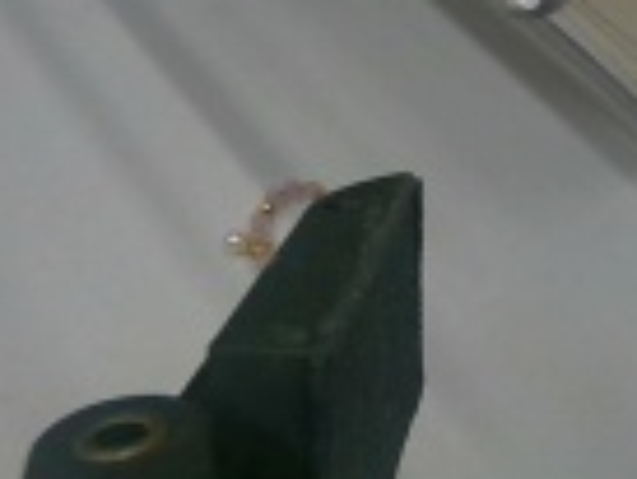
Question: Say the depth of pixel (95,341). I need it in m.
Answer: 0.232 m

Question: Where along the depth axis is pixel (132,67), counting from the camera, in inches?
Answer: 10.8 in

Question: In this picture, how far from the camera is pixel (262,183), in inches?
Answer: 9.6 in

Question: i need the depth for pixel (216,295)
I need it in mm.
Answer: 230 mm

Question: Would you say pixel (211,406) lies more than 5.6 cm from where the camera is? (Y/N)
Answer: Y

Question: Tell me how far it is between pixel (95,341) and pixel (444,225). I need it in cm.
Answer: 7.7 cm

